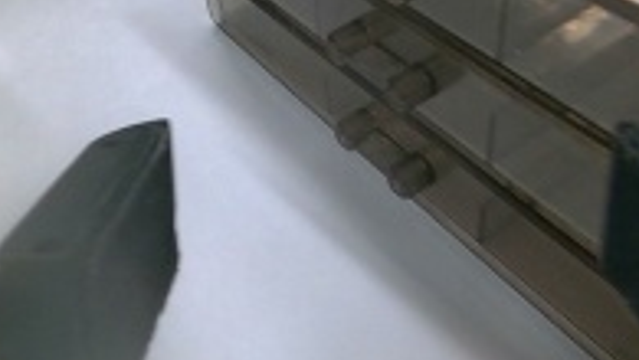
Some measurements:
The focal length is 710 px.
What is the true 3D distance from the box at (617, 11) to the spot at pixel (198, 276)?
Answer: 142 mm
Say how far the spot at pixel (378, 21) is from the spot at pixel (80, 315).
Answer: 133 mm
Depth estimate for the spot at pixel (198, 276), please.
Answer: 216 mm
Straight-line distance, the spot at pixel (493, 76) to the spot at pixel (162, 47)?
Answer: 173 mm
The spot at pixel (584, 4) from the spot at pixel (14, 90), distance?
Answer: 232 mm
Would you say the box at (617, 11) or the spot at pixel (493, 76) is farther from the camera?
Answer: The spot at pixel (493, 76)
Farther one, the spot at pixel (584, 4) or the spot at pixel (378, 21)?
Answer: The spot at pixel (378, 21)
